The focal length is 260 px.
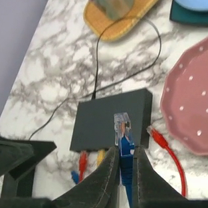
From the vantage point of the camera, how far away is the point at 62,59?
26.99 inches

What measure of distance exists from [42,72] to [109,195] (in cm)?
66.7

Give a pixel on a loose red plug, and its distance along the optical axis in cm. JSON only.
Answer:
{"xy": [155, 135], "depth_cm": 39.9}

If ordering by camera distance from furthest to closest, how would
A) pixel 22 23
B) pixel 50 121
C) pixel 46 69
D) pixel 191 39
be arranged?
pixel 22 23 → pixel 46 69 → pixel 50 121 → pixel 191 39

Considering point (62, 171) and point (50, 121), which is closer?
point (62, 171)

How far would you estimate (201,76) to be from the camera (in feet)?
1.27

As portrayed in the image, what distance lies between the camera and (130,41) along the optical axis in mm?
545

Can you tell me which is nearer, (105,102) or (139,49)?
(105,102)

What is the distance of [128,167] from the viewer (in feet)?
0.47

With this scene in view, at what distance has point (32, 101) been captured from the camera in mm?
699

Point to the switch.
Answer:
(113, 119)

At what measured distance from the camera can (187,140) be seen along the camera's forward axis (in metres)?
0.35

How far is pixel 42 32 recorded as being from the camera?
82.1 cm

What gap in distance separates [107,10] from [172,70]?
23.2 centimetres

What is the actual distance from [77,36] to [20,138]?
0.949 feet

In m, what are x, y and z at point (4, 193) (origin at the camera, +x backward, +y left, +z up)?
(-0.552, 0.201, -0.184)

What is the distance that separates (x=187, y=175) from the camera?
35.0cm

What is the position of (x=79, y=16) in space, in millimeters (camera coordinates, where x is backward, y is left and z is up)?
(-717, 62, 231)

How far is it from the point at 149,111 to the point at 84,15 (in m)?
0.33
